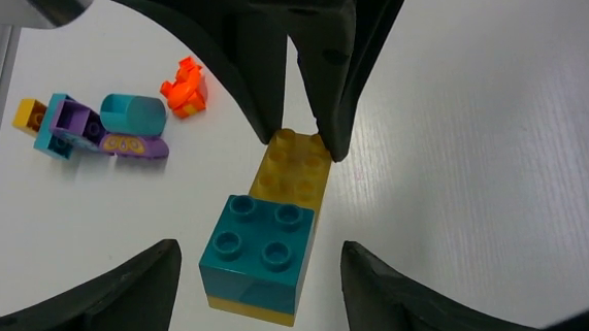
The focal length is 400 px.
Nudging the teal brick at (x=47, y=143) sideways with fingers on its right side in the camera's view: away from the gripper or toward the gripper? away from the gripper
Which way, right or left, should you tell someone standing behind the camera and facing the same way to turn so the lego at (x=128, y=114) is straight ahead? left
